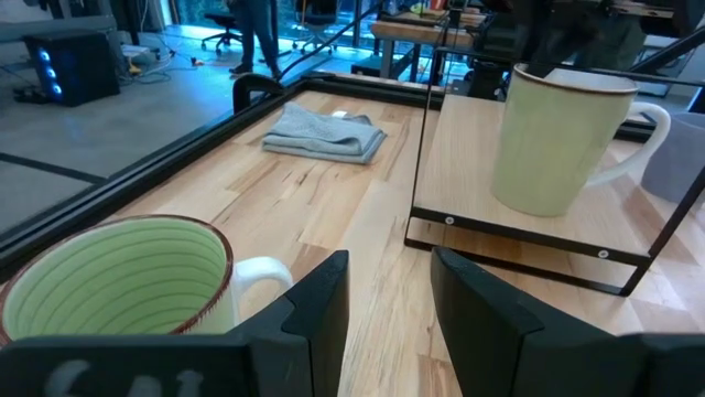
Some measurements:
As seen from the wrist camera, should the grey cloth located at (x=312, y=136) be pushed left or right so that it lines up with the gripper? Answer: right
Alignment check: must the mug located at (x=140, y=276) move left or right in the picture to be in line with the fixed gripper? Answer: right
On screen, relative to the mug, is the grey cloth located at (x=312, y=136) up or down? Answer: up
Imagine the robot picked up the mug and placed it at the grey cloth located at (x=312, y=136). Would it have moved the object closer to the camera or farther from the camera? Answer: farther
